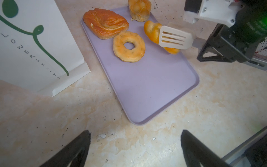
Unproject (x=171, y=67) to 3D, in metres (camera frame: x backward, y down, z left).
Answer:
(-0.317, -0.047, -0.121)

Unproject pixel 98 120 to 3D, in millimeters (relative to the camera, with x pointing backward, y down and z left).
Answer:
(-227, 87, 90)

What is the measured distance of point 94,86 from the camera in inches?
9.99

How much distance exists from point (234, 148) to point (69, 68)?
1.537ft

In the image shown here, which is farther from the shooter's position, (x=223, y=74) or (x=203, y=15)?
(x=223, y=74)

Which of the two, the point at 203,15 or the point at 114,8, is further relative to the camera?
the point at 114,8

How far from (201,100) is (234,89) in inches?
6.07

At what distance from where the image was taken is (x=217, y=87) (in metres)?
0.327

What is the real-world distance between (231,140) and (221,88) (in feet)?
0.497

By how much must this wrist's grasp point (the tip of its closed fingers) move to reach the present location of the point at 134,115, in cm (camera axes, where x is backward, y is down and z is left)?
(-15.0, 2.9, 0.3)

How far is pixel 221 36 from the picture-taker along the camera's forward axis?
156 mm

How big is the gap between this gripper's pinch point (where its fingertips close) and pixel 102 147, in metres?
0.163

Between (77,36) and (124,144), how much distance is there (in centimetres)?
32.2

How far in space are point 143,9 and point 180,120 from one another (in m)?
0.364

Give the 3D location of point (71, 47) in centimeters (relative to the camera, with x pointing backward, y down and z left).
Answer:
(-17.0, -5.9, 11.5)

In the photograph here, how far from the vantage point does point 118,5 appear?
383mm

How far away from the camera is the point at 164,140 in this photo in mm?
238

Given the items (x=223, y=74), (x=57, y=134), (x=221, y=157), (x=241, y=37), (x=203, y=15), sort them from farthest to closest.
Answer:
(x=223, y=74) → (x=221, y=157) → (x=57, y=134) → (x=203, y=15) → (x=241, y=37)

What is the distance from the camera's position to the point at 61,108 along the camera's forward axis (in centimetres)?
22.3

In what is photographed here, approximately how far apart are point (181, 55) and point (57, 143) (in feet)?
1.370

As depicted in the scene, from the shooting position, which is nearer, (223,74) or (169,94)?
(169,94)

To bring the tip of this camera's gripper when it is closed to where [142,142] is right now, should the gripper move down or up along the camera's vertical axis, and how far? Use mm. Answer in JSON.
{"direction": "down", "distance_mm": 86}

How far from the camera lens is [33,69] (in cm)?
14.9

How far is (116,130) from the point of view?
8.91 inches

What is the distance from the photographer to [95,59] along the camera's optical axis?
0.281 metres

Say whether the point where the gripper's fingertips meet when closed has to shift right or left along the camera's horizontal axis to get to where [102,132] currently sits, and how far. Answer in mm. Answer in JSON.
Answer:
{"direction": "left", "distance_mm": 76}

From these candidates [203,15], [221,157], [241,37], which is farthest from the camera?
[221,157]
